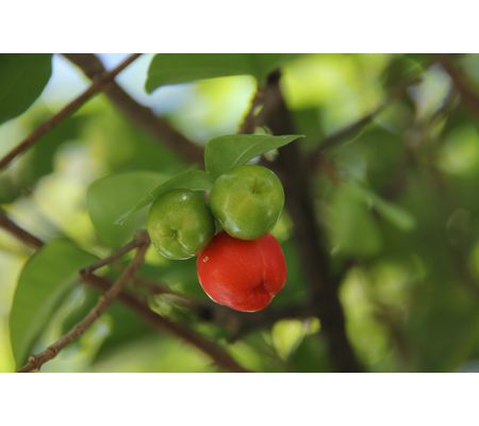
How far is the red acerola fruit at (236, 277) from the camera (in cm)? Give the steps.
Opposite edges: (196, 272), (286, 272)
True span ≈ 2.1 cm
Span in the image = 286 - 196 = 90 px
Focal length ≈ 2060 px
Depth = focal length * true span / span in the image = 2060 * 2.1 / 90 = 48.1 cm
